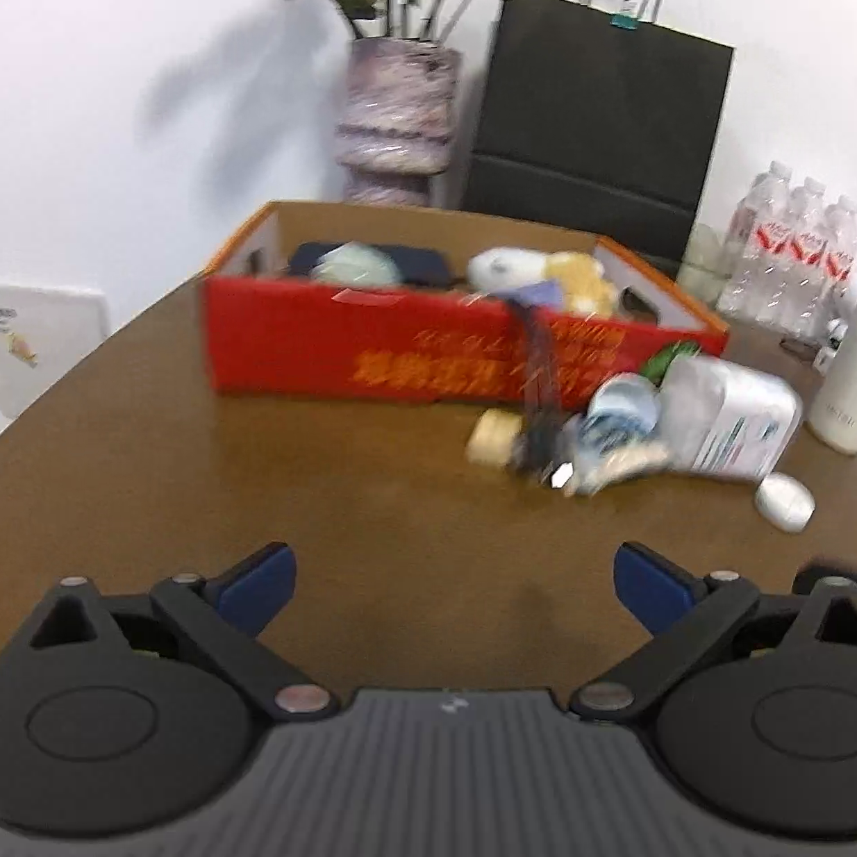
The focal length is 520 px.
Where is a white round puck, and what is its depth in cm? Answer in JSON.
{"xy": [785, 500], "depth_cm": 26.7}
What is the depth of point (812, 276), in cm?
56.8
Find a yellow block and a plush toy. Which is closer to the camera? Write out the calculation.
Yellow block: pixel (493, 437), depth ≈ 26.9 cm
Plush toy: pixel (535, 271), depth ≈ 43.2 cm
Compare the depths: 26.9 < 43.2
Answer: yellow block
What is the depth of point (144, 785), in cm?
3.7
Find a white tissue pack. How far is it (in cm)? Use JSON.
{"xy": [729, 417], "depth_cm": 26.0}
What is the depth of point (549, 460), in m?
0.250
